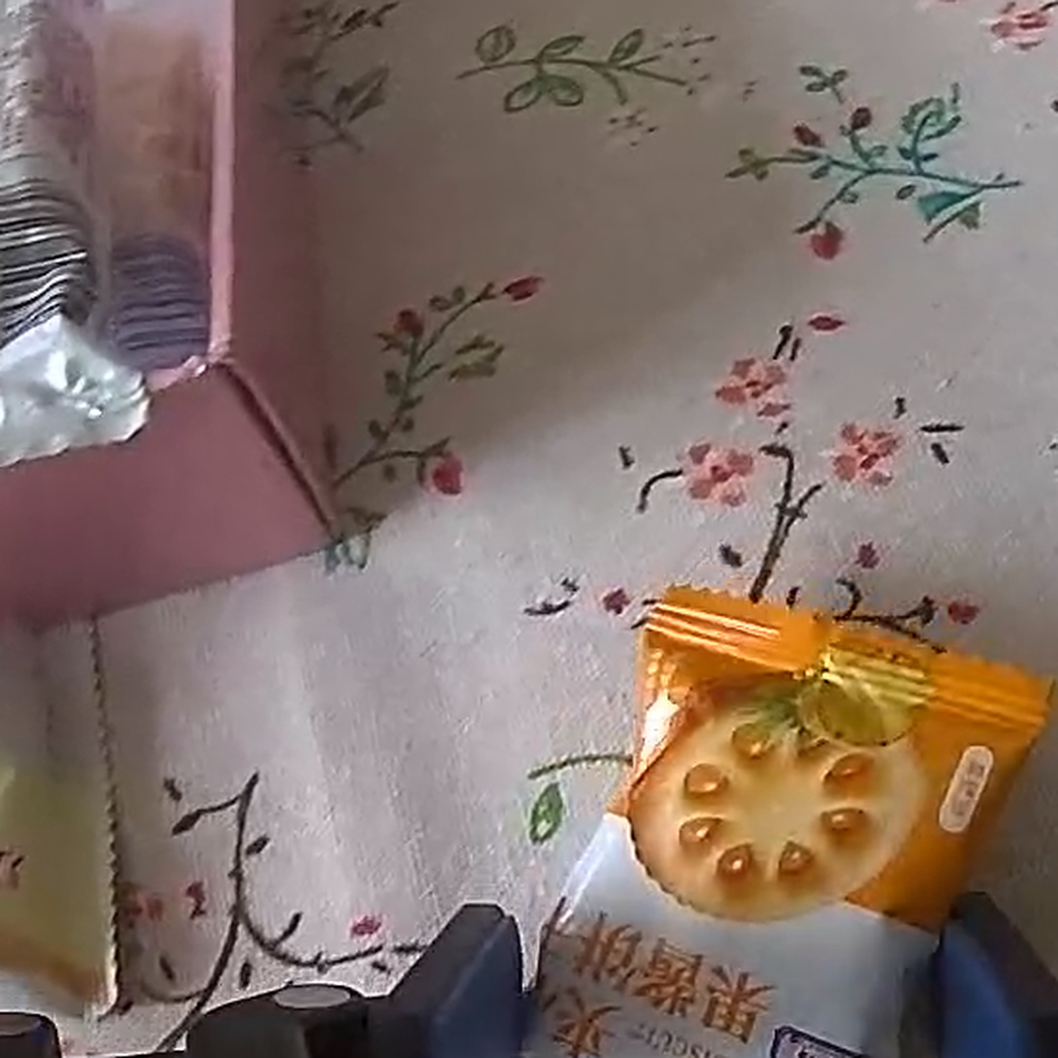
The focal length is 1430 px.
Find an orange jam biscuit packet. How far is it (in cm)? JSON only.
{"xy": [804, 810], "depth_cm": 13.6}
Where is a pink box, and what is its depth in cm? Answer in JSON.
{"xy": [209, 490], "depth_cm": 17.9}
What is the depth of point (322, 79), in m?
0.244
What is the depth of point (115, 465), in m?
0.168
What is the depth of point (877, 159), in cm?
21.7
